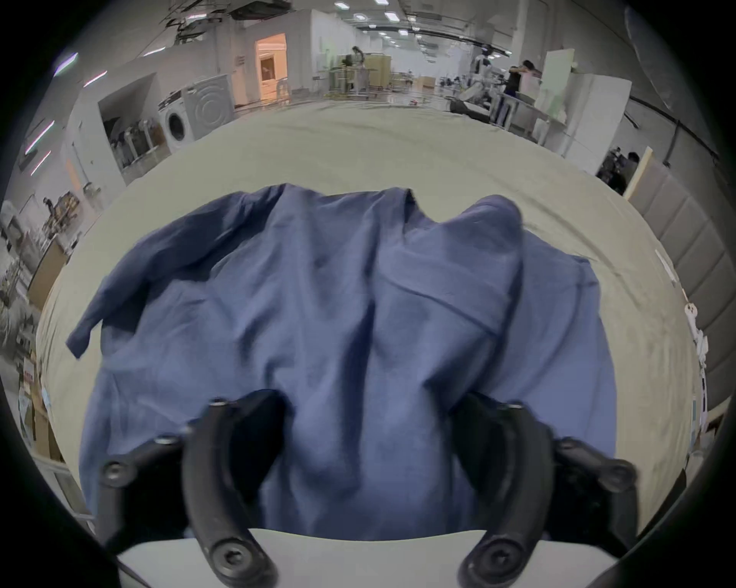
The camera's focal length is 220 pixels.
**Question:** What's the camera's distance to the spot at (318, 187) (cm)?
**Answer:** 19.0 cm.

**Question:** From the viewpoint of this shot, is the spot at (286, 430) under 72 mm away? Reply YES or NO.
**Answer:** NO.

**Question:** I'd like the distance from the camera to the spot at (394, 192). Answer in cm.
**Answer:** 19.8 cm.

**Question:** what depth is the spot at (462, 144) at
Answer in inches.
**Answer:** 12.1 in.

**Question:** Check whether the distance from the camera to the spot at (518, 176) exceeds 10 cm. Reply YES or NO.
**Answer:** YES.

